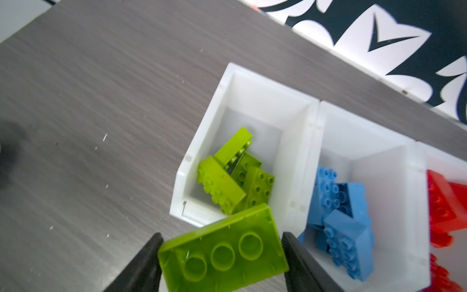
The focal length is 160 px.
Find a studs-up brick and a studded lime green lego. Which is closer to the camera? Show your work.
Studs-up brick: at (347, 233), depth ~ 15.5 cm
Studded lime green lego: at (227, 194), depth ~ 18.7 cm
Compare the depths: 15.5 < 18.7
Closer to the camera: studs-up brick
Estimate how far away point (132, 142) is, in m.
0.24
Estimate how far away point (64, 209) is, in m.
0.21
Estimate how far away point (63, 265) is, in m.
0.19
